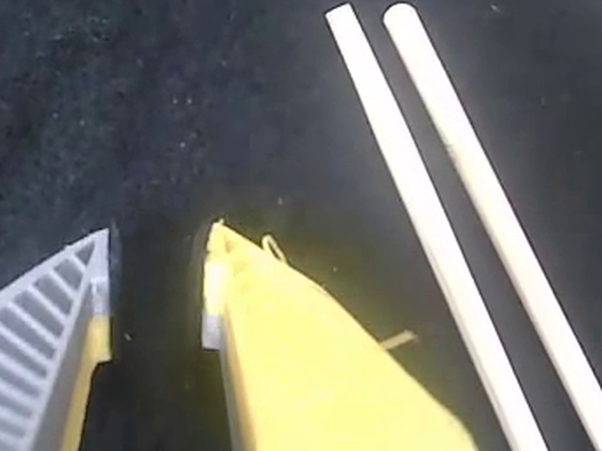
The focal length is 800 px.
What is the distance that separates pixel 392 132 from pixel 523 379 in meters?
0.052

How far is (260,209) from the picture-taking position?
0.140 m

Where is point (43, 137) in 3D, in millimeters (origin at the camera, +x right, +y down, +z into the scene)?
(-43, -14, 128)

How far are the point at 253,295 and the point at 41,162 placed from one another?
44 mm

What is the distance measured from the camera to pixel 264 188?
14.0cm

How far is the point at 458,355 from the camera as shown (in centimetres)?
15.2

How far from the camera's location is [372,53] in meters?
0.143

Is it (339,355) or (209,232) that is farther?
(209,232)

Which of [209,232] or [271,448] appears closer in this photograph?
[271,448]

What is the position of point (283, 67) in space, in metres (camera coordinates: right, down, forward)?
(-0.003, -0.028, 0.139)

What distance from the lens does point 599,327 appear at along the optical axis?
0.525 feet

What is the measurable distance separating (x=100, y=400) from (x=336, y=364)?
51 millimetres

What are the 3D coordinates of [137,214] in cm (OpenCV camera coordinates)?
(-2.8, -0.2, 13.4)

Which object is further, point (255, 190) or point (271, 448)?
point (255, 190)

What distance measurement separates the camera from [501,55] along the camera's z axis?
0.493 ft

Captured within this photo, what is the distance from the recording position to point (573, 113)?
0.155m

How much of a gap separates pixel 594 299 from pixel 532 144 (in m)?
0.031

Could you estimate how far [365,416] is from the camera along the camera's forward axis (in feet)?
0.307

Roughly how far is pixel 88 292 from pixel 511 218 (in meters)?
0.081

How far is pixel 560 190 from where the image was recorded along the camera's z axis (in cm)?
15.5

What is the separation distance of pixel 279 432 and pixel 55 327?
3.1 centimetres
